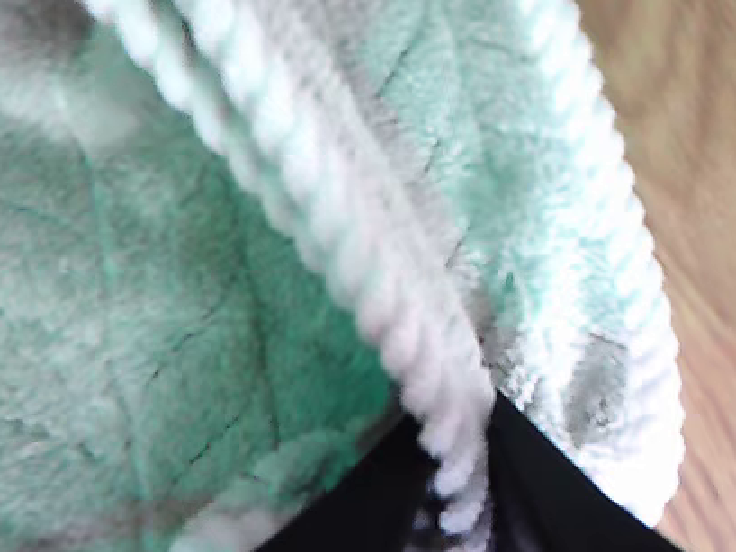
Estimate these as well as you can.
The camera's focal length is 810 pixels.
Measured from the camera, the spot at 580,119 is 14.0 centimeters away.
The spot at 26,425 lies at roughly 13.1 centimeters from the camera.
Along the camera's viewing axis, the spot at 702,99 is 15.3 centimeters out.
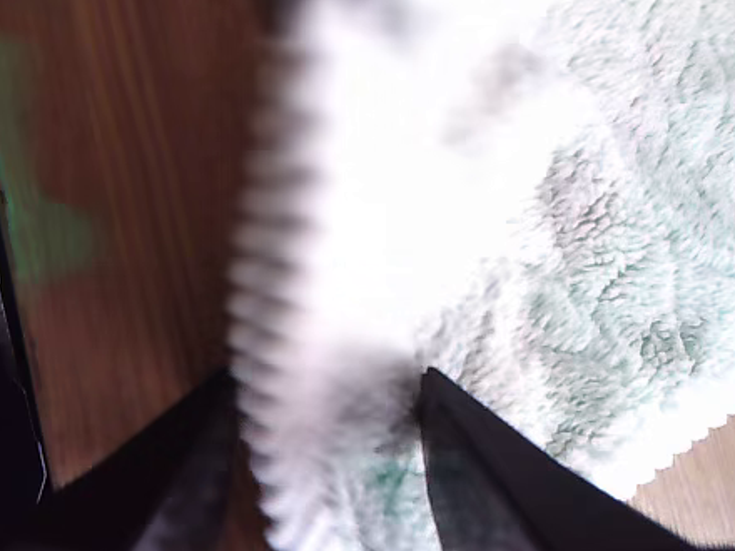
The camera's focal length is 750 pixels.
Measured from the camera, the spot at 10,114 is 12.4 centimeters away.
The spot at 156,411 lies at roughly 12.8 centimeters from the camera.
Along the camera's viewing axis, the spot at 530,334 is 15.4 centimeters out.
